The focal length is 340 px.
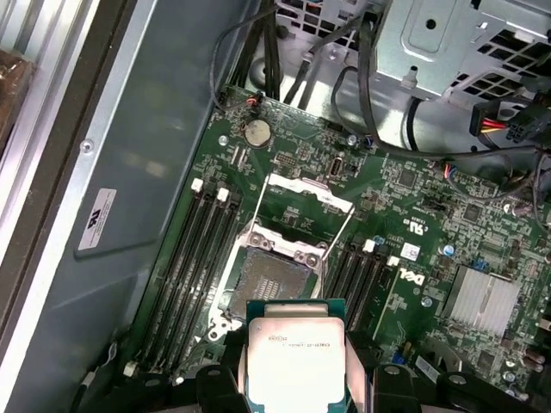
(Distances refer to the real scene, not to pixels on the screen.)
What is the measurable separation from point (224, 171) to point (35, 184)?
0.518 feet

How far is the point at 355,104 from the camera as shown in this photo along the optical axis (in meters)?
0.284

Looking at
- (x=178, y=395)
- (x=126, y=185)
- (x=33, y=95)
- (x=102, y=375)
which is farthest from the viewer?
(x=33, y=95)

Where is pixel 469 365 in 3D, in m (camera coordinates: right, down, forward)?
(0.118, 0.094, 0.204)

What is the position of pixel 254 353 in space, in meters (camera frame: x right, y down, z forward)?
(-0.009, 0.061, 0.145)

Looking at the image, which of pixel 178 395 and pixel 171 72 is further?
pixel 171 72

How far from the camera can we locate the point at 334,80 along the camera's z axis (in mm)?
283

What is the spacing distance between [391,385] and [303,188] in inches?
7.12

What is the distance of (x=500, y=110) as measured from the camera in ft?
0.919

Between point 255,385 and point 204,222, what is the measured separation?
0.476 ft

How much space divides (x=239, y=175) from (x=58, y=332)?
157mm

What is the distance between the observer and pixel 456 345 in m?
0.268

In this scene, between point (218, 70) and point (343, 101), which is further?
point (343, 101)

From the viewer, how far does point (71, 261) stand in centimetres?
14.9

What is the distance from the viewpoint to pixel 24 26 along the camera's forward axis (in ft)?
0.951

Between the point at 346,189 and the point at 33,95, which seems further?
the point at 33,95

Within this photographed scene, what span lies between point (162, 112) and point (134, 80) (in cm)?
3.9

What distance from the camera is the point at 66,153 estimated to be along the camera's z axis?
0.119 metres

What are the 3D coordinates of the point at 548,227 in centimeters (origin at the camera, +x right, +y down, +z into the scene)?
(21.8, 1.3, 26.8)

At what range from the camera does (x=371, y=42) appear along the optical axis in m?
0.197

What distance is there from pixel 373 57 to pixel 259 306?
0.148 meters

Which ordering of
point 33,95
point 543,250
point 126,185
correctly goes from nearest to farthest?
point 126,185, point 543,250, point 33,95

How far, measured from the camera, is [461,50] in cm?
18.7
